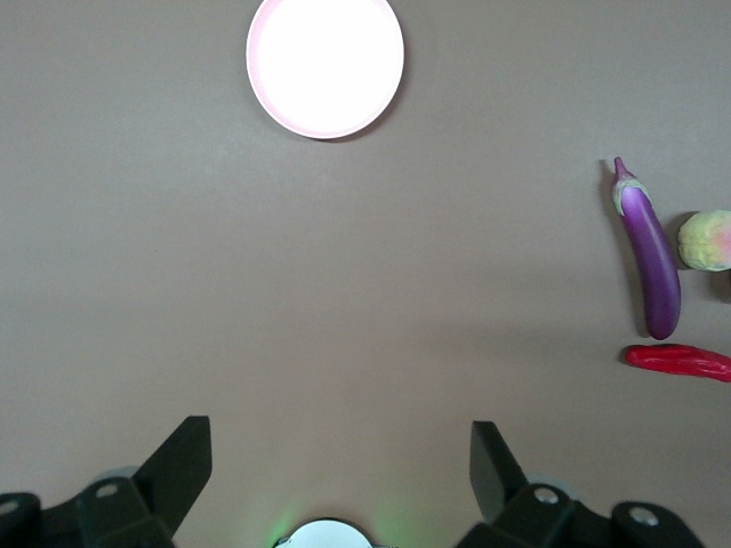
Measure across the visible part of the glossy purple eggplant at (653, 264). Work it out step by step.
Actual size ≈ 22.0 cm
Opposite edges: (629, 171), (671, 333)
Size in pixels = √((671 - 629)² + (333 - 171)²) = 167 px
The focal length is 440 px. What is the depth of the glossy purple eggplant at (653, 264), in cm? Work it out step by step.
Depth = focal length · actual size / size in pixels = 440 · 22.0 / 167 = 58.0 cm
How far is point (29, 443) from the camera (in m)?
0.703
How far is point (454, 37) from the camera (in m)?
0.559
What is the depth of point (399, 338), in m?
0.635
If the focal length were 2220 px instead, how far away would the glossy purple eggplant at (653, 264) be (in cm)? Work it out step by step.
Depth = focal length · actual size / size in pixels = 2220 · 22.0 / 167 = 292.5 cm
